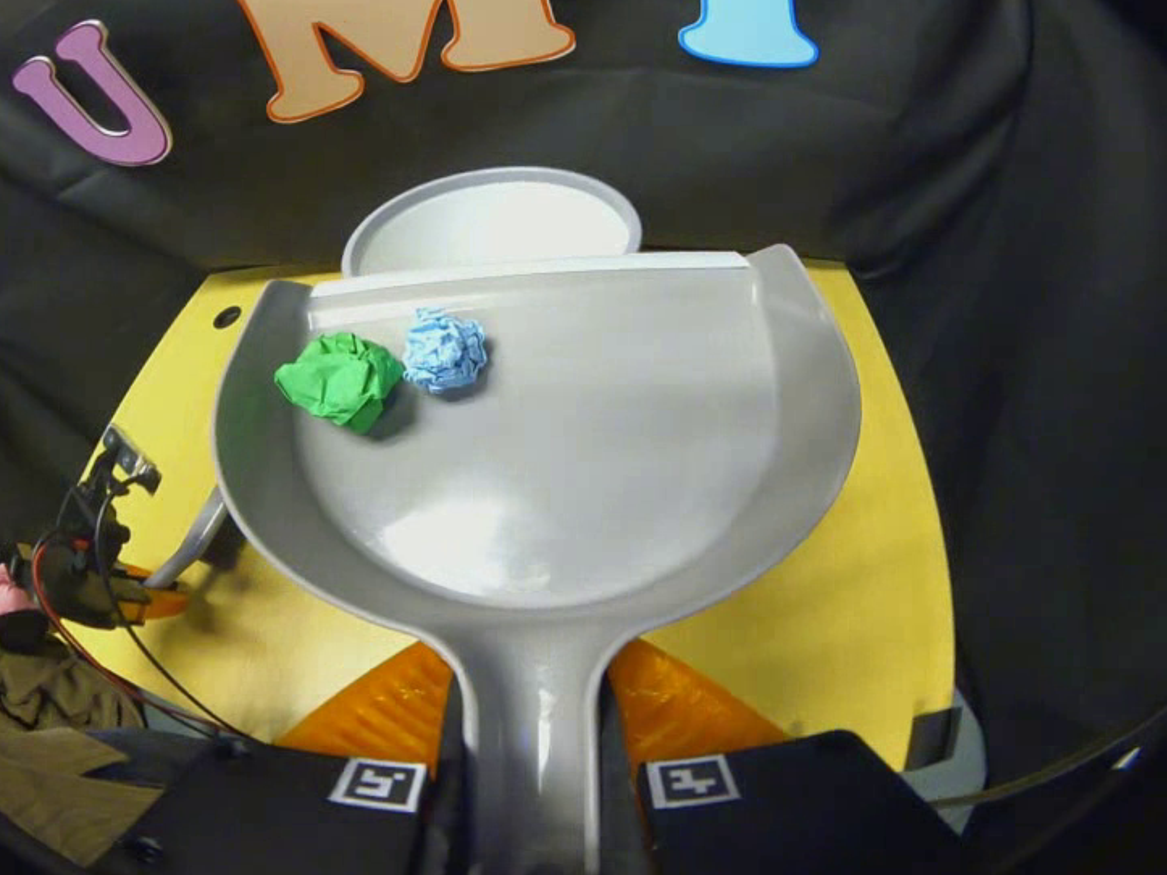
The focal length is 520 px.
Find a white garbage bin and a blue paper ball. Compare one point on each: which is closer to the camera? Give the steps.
White garbage bin: pixel (491, 220), depth: about 43.5 cm
Blue paper ball: pixel (446, 351), depth: about 16.9 cm
Depths: 16.9 < 43.5
Answer: blue paper ball
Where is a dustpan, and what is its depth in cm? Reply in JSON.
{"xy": [589, 462], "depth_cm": 15.6}
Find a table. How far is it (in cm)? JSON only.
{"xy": [864, 591], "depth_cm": 36.1}
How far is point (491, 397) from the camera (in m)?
0.17
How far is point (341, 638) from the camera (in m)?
0.40
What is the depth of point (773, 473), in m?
0.14
